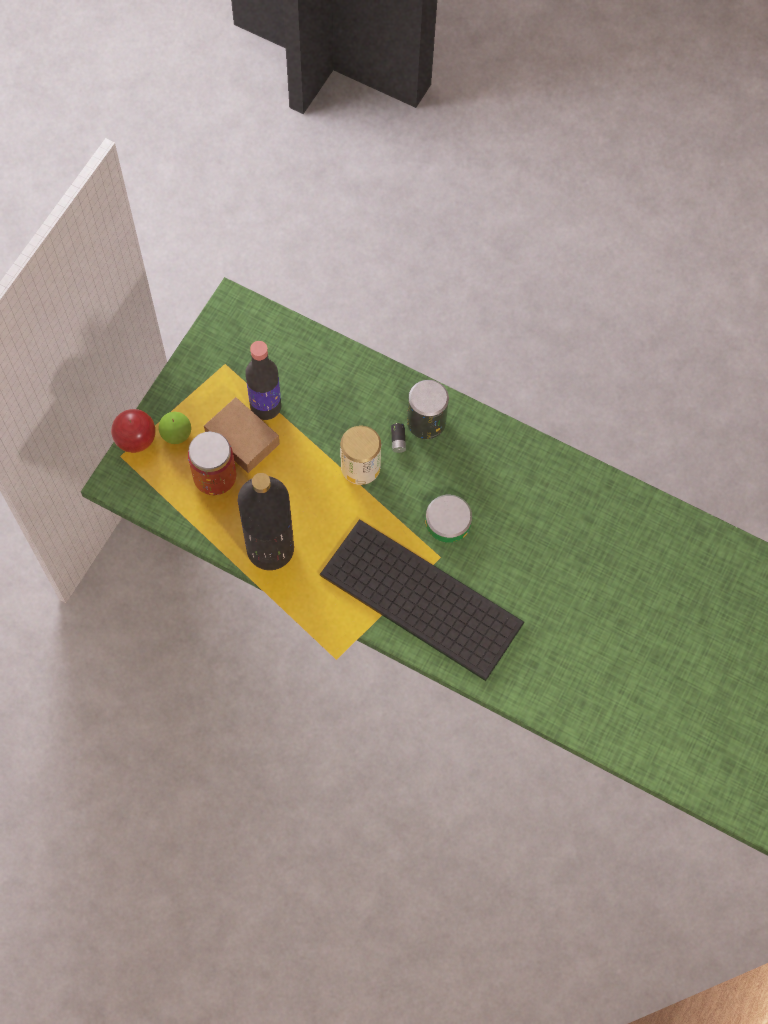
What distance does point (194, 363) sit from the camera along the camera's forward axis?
9.808 ft

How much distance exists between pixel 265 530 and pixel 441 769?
119.1cm

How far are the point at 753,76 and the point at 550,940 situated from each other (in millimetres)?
2477

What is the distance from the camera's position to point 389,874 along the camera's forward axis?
3.541m

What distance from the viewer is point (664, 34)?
14.606ft

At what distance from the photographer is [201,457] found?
2.783 metres

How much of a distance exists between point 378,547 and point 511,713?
1.268ft

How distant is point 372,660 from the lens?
3.732 meters

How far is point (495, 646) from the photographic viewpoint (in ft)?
9.079

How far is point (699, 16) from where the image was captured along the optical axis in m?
4.478

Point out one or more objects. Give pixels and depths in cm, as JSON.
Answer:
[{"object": "bottle", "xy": [266, 522], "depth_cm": 261.6}]

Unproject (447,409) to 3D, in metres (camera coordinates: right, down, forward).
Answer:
(0.118, -0.190, 2.878)

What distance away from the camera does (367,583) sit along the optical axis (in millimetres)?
2811

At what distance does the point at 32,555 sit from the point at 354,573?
50.82 inches

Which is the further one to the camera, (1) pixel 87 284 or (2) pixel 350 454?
(1) pixel 87 284

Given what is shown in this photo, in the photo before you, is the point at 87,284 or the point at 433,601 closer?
the point at 433,601

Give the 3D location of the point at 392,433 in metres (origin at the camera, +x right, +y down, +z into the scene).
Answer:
(0.016, -0.148, 2.919)

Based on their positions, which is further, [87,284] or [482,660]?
[87,284]
